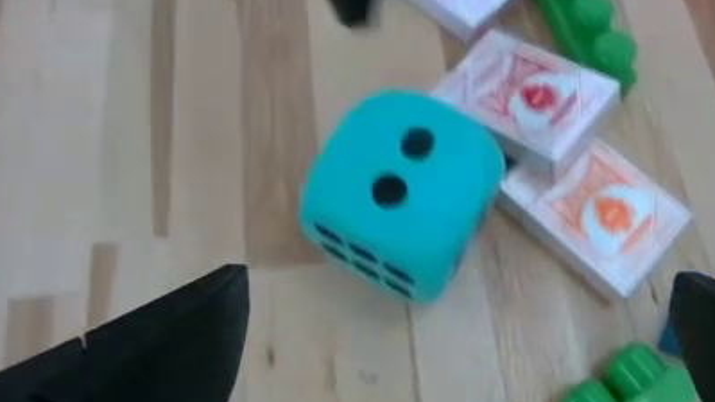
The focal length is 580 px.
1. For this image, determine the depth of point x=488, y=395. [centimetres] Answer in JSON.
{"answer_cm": 30.2}
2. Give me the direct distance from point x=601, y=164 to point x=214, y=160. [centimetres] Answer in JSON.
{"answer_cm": 23.1}
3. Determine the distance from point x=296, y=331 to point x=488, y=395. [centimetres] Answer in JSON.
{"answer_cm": 10.8}
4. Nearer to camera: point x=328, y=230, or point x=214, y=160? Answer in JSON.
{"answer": "point x=328, y=230"}
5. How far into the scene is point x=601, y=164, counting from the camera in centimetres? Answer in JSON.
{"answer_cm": 32.7}
